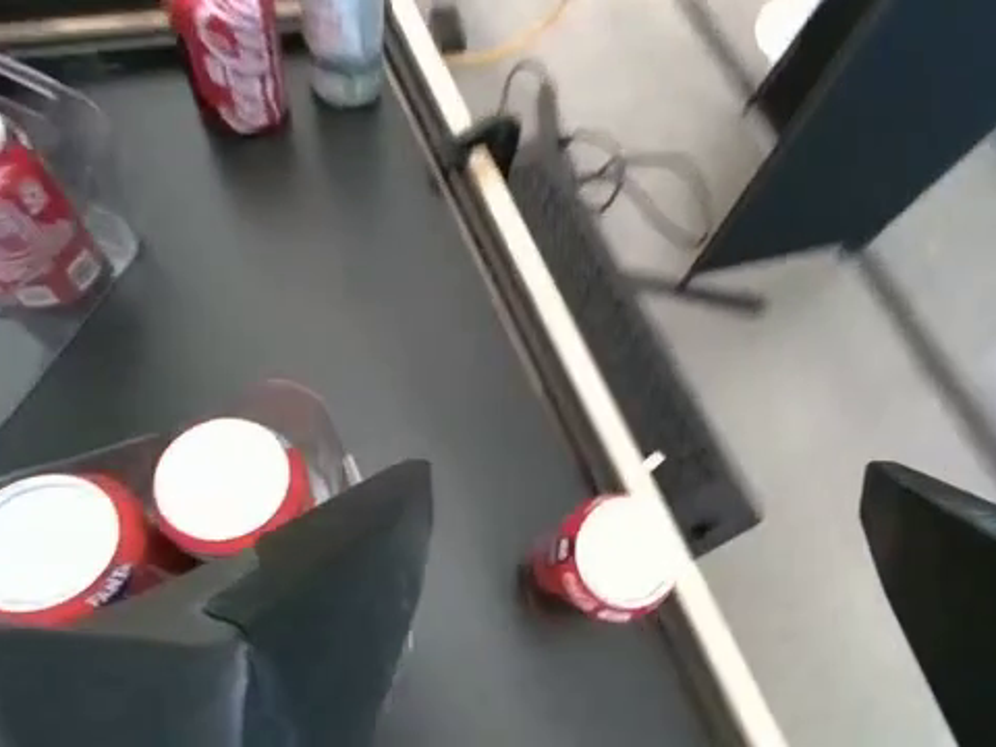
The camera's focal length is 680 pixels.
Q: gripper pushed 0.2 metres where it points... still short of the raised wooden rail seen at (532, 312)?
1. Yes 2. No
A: 1
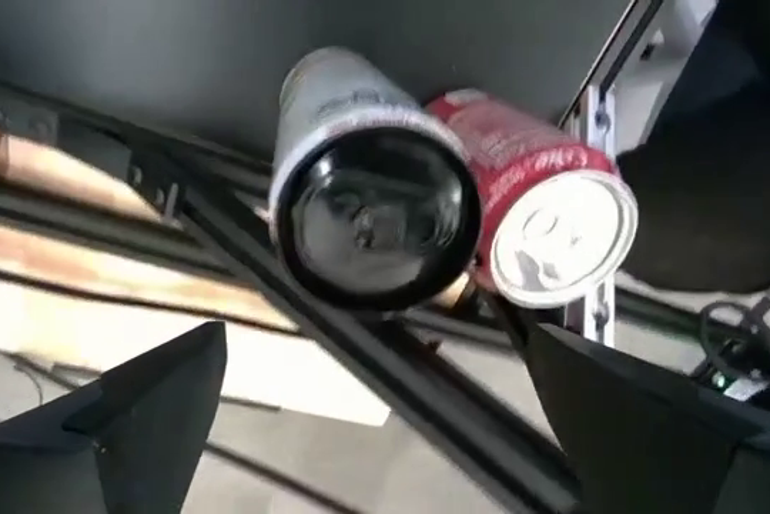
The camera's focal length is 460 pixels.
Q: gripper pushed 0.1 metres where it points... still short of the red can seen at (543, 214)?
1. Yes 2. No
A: 2
